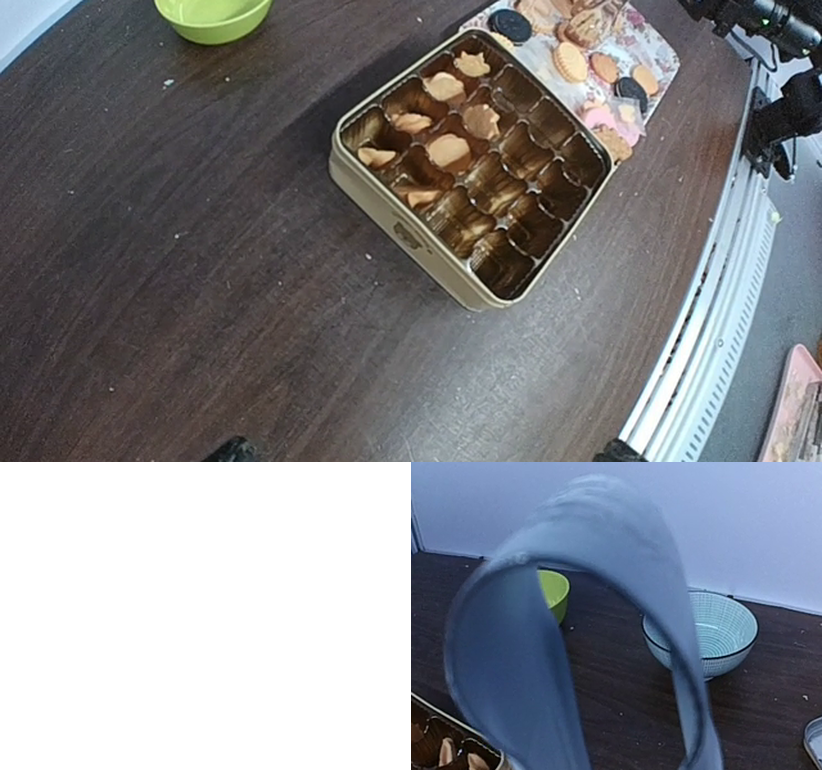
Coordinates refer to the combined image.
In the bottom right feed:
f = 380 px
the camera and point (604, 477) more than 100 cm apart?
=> no
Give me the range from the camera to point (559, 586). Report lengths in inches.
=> Roughly 18.3 in.
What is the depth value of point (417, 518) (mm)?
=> It's about 749 mm away.
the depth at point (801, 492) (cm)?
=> Point (801, 492) sits about 40.7 cm away.
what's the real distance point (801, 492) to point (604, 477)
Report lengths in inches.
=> About 10.7 in, straight-line.
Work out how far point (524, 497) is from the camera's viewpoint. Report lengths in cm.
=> I'd estimate 59.9 cm.
